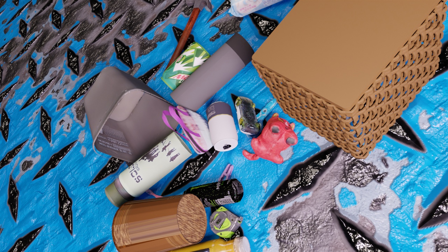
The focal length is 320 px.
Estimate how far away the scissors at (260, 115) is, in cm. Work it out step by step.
Edges: (273, 98), (251, 138)
Physical span parallel to the image plane ≈ 11.2 cm
Apparent span = √((273 - 251)² + (138 - 98)²) = 46 px
Depth = focal length · physical span / apparent span = 320 · 11.2 / 46 = 77.9 cm
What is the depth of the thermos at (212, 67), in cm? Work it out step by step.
Edges: (178, 105), (247, 41)
Physical span parallel to the image plane ≈ 25.2 cm
Apparent span = √((247 - 178)² + (105 - 41)²) = 94 px
Depth = focal length · physical span / apparent span = 320 · 25.2 / 94 = 85.8 cm
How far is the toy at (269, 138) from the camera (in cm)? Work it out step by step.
Edges: (282, 118), (250, 160)
Physical span parallel to the image plane ≈ 12.0 cm
Apparent span = √((282 - 250)² + (160 - 118)²) = 53 px
Depth = focal length · physical span / apparent span = 320 · 12.0 / 53 = 72.5 cm
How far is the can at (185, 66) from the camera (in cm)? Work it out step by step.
Edges: (165, 83), (203, 47)
Physical span parallel to the image plane ≈ 15.0 cm
Apparent span = √((203 - 165)² + (83 - 47)²) = 52 px
Depth = focal length · physical span / apparent span = 320 · 15.0 / 52 = 92.3 cm
